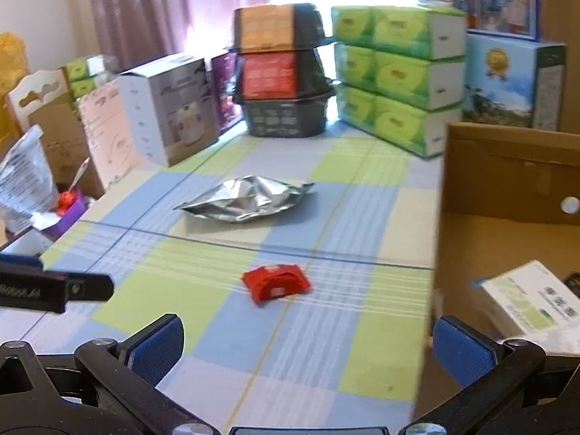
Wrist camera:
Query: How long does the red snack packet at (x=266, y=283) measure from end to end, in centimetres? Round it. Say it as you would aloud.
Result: six centimetres
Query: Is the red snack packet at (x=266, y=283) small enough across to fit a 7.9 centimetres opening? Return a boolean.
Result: true
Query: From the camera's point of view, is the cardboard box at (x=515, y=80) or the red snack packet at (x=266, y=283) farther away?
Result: the cardboard box
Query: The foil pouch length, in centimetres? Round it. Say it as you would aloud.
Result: seventeen centimetres
